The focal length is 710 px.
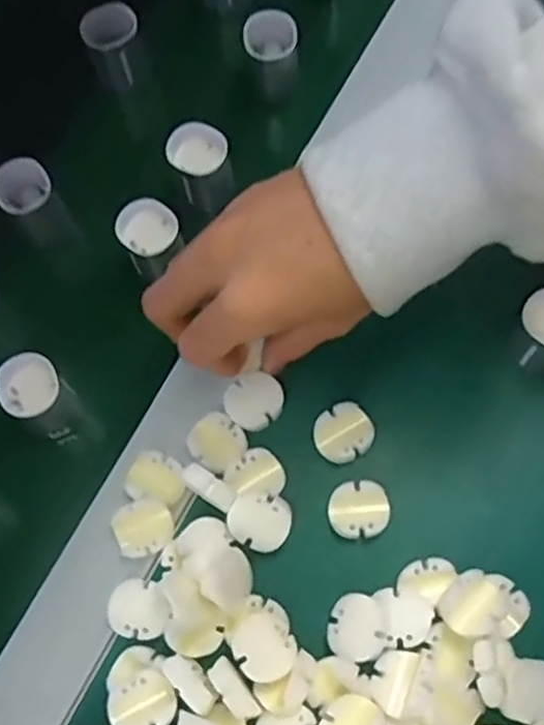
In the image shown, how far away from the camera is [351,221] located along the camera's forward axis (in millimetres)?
255

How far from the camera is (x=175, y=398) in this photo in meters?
0.35

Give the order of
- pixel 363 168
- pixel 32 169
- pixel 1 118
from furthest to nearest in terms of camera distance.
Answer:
pixel 1 118, pixel 32 169, pixel 363 168

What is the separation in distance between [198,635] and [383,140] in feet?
0.69

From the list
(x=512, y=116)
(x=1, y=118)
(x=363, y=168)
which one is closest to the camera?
(x=512, y=116)

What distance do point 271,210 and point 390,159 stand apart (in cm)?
4.5

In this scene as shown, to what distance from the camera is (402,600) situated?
30.3 cm

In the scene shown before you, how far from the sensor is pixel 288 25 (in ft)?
1.34

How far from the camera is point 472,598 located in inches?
11.71

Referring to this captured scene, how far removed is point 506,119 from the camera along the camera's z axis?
22.9 cm

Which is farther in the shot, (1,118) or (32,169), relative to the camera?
(1,118)

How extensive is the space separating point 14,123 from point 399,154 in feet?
1.98

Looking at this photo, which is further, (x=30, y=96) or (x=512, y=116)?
(x=30, y=96)

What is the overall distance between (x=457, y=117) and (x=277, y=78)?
0.19 meters

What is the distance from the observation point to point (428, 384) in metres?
0.34

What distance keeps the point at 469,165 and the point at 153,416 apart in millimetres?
183

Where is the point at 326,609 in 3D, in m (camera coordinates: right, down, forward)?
(0.024, 0.110, 0.306)

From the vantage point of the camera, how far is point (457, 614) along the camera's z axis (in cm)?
29.3

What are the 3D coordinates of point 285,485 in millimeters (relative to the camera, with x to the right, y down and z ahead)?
(7, 59, 331)

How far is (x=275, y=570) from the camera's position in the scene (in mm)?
314

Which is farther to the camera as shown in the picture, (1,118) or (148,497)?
(1,118)

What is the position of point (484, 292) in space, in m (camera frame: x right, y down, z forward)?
(0.101, -0.032, 0.341)

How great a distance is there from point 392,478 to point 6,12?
2.010 ft
